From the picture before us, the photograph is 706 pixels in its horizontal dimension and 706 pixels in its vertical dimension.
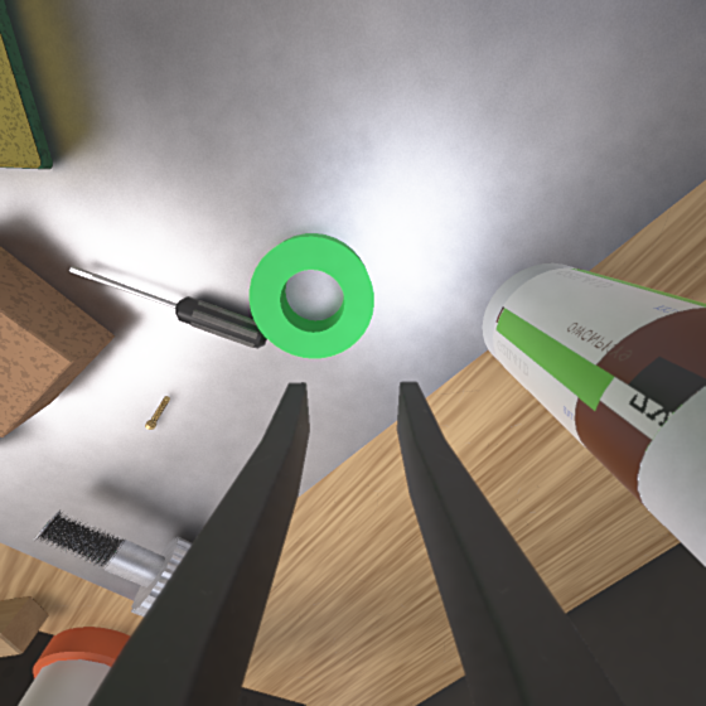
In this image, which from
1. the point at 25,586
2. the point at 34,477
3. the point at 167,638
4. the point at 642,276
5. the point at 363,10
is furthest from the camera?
the point at 25,586

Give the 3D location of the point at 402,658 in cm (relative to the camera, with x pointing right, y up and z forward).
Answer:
(5.3, -32.6, 35.0)

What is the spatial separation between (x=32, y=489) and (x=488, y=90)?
367 millimetres

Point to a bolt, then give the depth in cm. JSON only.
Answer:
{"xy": [156, 414], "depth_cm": 20.3}

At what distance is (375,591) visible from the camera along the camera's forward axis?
0.299 meters

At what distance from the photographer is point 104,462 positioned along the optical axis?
22.3 centimetres

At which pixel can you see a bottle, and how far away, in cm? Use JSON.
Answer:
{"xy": [615, 380], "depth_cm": 10.2}

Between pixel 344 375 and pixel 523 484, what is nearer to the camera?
pixel 344 375

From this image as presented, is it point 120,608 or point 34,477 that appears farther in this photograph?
point 120,608

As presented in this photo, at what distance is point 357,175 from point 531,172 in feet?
0.278

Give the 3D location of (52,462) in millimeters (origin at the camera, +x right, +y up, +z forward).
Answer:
(-203, -74, 222)

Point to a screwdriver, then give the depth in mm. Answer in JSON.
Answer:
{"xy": [197, 314], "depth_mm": 168}

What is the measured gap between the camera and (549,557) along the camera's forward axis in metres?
0.288

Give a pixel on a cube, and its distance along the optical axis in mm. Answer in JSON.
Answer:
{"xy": [19, 624], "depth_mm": 269}

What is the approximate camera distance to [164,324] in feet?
0.606

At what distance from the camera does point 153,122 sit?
0.478 ft

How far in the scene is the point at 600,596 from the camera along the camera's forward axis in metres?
0.317

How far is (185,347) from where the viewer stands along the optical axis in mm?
191

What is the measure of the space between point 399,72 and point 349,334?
0.117m

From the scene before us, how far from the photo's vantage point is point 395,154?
154 millimetres

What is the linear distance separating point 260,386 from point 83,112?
152mm
